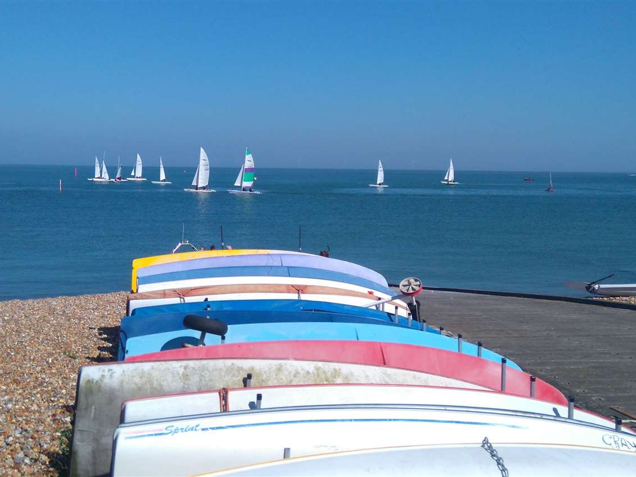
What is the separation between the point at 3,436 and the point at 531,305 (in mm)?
8361

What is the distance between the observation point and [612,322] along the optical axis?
947cm

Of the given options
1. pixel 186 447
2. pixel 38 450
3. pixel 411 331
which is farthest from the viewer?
pixel 411 331

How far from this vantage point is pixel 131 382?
421cm

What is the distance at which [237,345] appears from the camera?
5.11m

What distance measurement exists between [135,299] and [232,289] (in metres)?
1.53

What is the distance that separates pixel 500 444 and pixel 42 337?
7.02m

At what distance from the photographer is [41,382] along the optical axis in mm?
6525

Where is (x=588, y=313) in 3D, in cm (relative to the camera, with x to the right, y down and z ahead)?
(396, 110, 1022)

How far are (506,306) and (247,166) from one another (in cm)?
5986

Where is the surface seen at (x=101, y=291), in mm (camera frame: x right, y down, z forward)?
(-6390, 1563, 20412)

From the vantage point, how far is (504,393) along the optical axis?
4.07m

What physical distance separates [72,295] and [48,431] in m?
14.8

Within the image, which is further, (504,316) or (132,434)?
(504,316)

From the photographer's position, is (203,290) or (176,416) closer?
(176,416)

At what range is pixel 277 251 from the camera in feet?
36.3

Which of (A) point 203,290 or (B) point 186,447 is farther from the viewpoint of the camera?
(A) point 203,290

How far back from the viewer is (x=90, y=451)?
4250 mm

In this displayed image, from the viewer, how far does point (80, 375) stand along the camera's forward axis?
166 inches

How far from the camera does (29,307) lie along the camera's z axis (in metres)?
11.7

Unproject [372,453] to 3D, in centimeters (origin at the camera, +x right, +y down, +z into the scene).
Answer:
(23, 91, 292)

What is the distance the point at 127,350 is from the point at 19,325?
15.1 ft

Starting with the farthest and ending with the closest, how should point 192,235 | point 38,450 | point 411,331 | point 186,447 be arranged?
point 192,235, point 411,331, point 38,450, point 186,447
